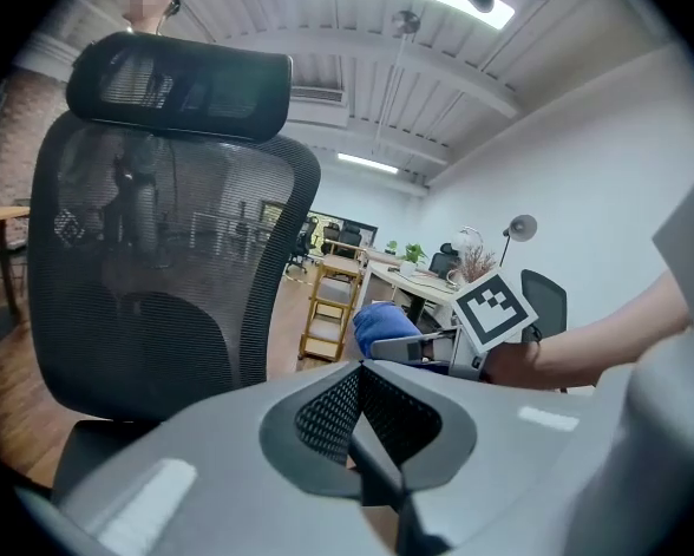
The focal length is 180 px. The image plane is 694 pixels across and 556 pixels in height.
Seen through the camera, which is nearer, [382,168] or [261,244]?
[261,244]

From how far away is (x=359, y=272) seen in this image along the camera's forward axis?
1048 millimetres

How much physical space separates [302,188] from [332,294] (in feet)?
3.363

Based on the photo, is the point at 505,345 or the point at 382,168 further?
the point at 382,168

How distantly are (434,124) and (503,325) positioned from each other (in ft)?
11.155

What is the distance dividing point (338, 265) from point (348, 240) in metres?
2.730

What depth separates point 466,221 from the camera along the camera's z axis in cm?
208.1

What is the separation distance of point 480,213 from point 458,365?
7.954 feet

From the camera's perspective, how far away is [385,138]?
2604 mm

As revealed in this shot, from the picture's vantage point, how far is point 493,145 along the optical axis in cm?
152.3

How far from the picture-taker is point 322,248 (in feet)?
14.629

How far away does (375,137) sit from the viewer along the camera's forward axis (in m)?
2.592

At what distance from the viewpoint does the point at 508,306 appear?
0.127m

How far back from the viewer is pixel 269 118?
0.569ft

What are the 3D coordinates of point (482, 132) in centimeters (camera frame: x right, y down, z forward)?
(184.4, -202.2, 164.6)

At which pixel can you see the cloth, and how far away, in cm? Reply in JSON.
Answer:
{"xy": [385, 325], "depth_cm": 23.8}

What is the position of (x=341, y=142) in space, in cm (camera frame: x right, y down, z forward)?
(-15.2, -303.0, 340.4)

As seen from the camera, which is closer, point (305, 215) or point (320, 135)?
point (305, 215)
